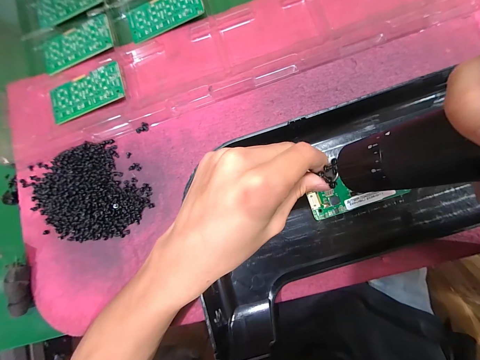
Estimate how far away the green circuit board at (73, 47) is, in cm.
27.8
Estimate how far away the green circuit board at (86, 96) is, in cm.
26.8
